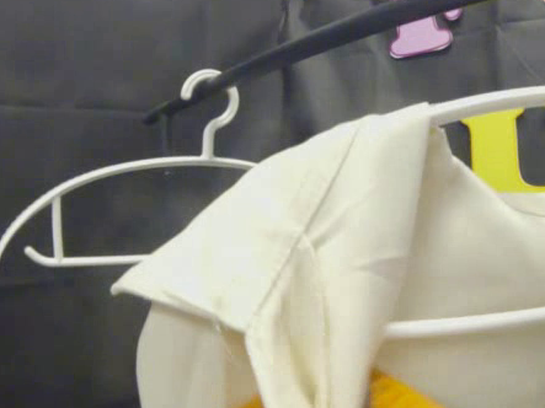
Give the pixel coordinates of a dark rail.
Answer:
(404, 3)

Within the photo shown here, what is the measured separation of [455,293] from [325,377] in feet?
0.206

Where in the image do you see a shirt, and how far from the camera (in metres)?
(477, 267), 0.134 metres

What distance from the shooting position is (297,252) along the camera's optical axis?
0.396 feet

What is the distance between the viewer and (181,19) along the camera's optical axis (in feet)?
3.104

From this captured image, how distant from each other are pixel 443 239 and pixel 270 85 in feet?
3.416

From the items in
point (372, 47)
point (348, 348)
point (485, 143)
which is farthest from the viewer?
point (372, 47)

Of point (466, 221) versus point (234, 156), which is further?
point (234, 156)

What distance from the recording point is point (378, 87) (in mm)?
936

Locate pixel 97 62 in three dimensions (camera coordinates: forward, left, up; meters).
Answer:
(0.796, 0.419, 0.359)

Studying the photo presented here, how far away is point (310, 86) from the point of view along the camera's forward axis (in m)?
1.056

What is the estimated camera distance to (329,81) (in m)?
1.025

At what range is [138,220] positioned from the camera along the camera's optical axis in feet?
2.683

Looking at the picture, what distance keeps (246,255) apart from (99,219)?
735mm

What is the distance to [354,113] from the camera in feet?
3.167

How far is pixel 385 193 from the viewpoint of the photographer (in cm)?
12.2

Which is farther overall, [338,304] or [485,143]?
[485,143]

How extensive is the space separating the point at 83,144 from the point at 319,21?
0.807 meters

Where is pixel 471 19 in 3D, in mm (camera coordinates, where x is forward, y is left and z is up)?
(775, -479, 517)
